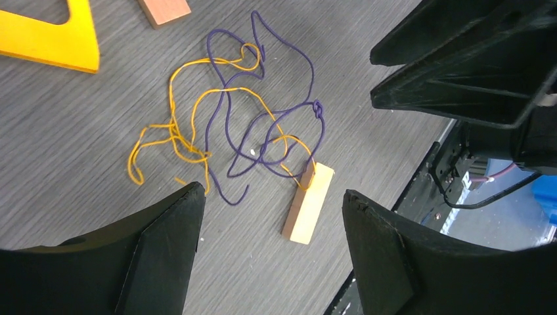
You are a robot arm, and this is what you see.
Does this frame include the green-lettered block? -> no
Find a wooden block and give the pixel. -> (309, 203)
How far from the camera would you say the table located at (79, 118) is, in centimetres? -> 17.3 cm, roughly.
